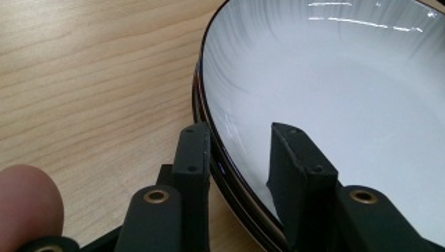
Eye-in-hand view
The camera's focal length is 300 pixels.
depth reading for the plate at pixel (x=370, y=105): 0.18 m
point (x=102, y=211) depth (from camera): 0.12 m
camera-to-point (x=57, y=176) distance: 0.13 m
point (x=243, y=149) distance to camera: 0.13 m
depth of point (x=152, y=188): 0.07 m
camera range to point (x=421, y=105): 0.19 m
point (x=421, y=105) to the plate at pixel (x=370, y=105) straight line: 0.03 m
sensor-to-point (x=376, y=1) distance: 0.18 m
